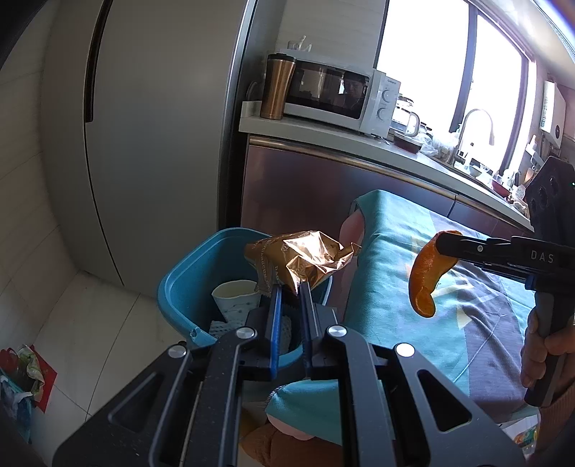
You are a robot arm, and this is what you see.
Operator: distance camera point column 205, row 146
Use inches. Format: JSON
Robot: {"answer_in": 18.9}
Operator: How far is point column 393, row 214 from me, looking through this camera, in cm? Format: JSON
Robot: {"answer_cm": 38.4}
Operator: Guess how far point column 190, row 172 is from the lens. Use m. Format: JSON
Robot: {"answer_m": 0.518}
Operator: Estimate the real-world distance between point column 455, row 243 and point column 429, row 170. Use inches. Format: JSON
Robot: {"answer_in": 22.5}
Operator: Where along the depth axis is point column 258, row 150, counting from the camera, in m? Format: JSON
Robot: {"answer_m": 0.576}
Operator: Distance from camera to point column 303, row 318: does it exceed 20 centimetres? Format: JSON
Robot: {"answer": false}
